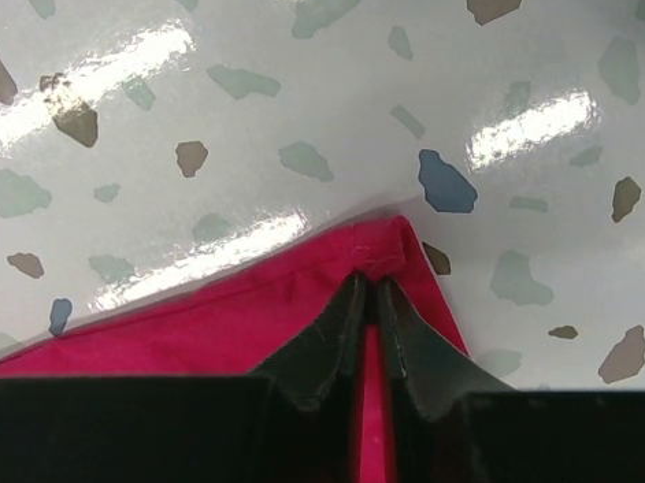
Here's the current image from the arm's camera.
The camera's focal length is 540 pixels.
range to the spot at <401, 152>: 142mm
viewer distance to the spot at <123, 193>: 159mm
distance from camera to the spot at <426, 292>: 156mm
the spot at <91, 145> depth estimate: 154mm
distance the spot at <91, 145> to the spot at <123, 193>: 16mm
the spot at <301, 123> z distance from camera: 143mm
